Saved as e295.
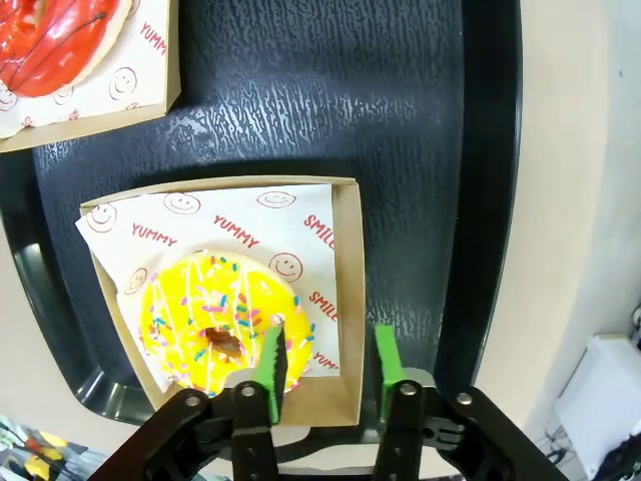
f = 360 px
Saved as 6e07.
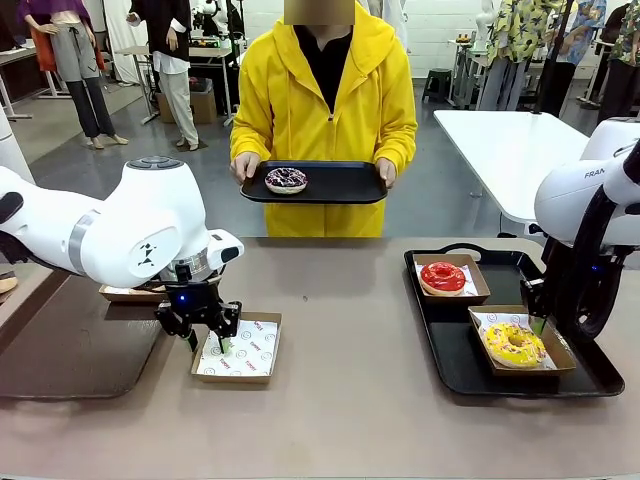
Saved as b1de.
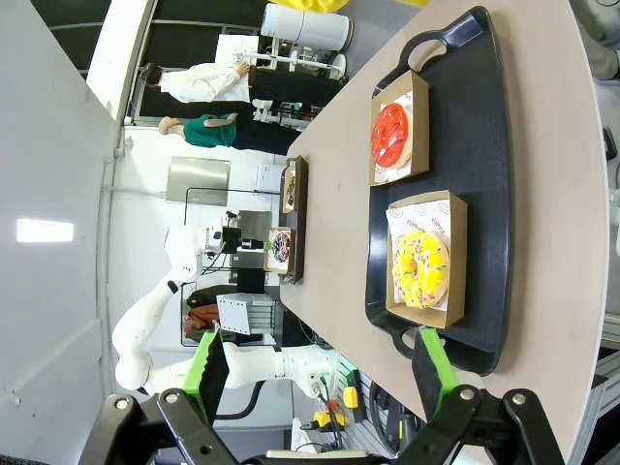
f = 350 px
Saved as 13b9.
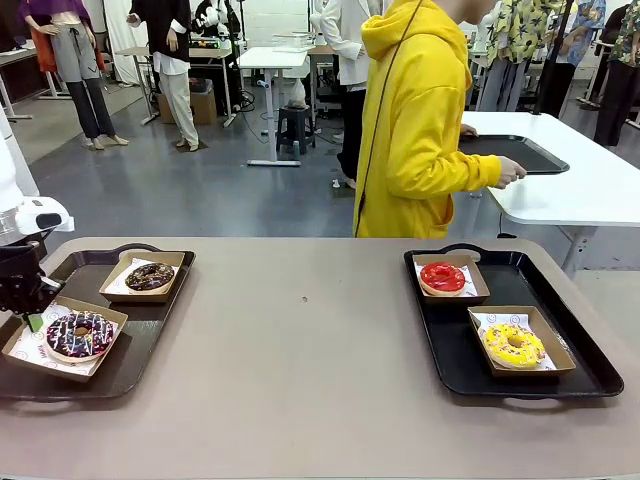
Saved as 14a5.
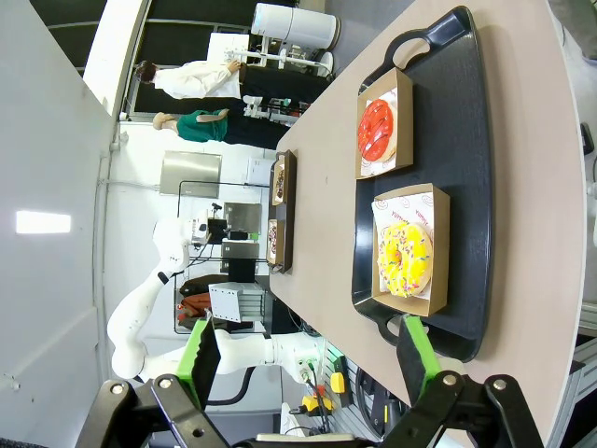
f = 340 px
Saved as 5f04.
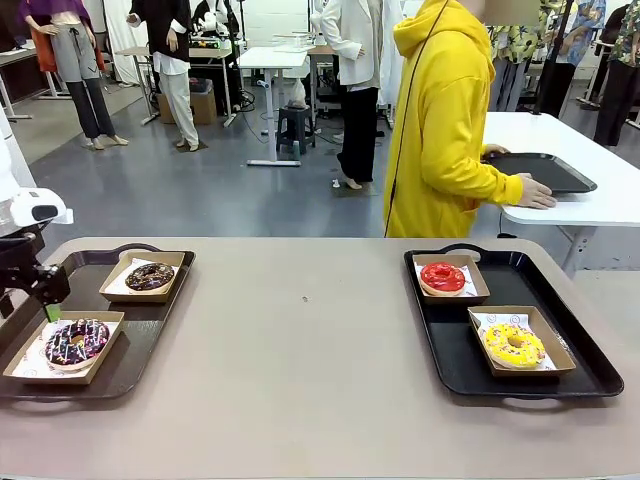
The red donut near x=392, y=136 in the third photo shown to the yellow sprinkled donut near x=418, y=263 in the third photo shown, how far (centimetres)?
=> 18.2 centimeters
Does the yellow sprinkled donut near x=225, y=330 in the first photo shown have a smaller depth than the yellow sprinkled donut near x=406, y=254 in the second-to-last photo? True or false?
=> True
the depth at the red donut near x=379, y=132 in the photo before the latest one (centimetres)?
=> 45.9 centimeters
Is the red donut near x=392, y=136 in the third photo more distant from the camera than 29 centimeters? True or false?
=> True
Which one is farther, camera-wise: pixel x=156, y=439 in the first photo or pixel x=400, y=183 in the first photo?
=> Pixel x=400, y=183 in the first photo
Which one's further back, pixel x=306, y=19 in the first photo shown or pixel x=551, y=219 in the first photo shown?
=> Pixel x=551, y=219 in the first photo shown
